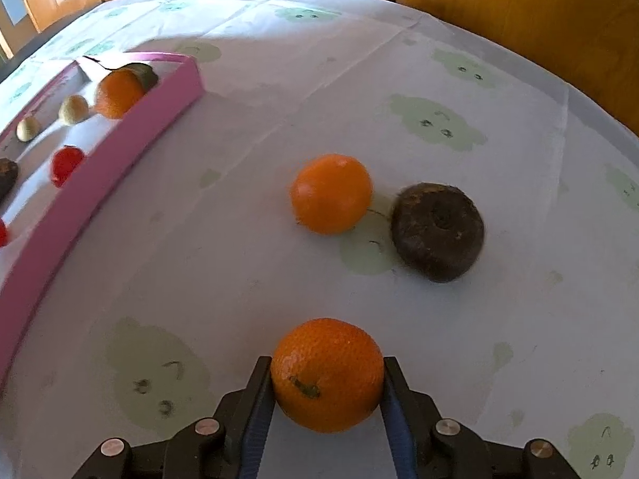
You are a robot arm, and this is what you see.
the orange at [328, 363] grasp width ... 0.040 metres.
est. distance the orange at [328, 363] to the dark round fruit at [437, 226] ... 0.074 metres.
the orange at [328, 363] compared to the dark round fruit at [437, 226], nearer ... The orange.
